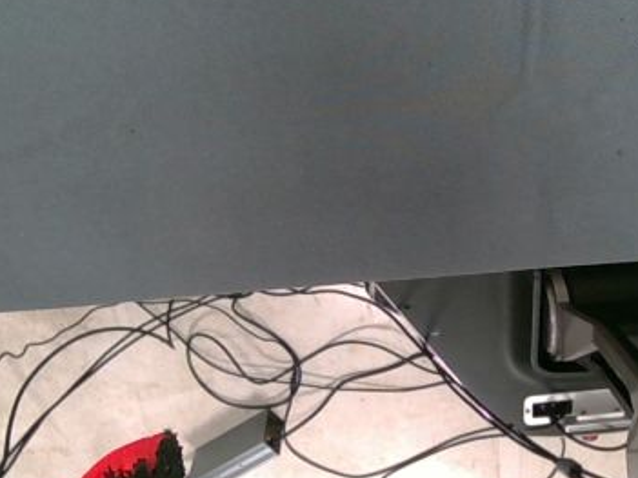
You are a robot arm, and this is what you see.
What is the distance between point (493, 169) and point (57, 280), measured point to point? (Unit: millimetres) 159
Which is further into the scene, point (633, 308) or point (133, 51)? point (633, 308)
What's the camera's distance to point (257, 444)? (Unit: millimetres) 1383
From the camera, how far is point (104, 378)? (Unit: millimetres) 1384
What is the depth value of point (57, 280)? (Unit: millimetres) 262
How much is the distance from point (133, 51) to point (257, 444)? (Unit: millimetres) 1250
